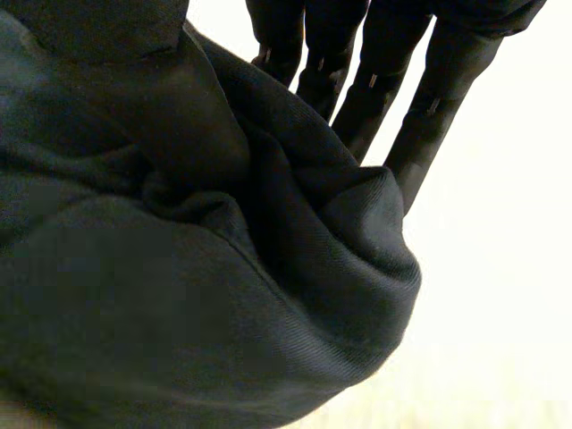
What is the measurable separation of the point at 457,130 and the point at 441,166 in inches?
2.54

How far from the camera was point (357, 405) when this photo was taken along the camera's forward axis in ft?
1.545

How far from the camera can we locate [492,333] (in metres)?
0.510

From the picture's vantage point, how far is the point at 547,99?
22.24 inches

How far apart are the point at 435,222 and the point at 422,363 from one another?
0.654ft

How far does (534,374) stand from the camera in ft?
1.686

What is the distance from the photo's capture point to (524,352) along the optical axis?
0.515 m

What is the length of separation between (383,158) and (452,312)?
9.56 inches

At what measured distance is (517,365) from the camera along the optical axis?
511mm

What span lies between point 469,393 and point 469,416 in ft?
0.099

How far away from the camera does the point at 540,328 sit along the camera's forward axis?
0.522 m

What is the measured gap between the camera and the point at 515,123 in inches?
21.62

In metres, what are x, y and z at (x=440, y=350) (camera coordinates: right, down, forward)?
(0.223, 0.198, 0.496)

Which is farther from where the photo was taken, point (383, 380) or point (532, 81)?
point (532, 81)

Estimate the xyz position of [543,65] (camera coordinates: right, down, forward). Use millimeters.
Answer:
(427, -239, 570)

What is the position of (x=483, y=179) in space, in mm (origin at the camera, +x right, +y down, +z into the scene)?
(306, -49, 531)

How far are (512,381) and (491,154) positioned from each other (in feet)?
1.106

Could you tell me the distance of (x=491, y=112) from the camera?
546 millimetres

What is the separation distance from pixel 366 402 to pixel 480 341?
189mm
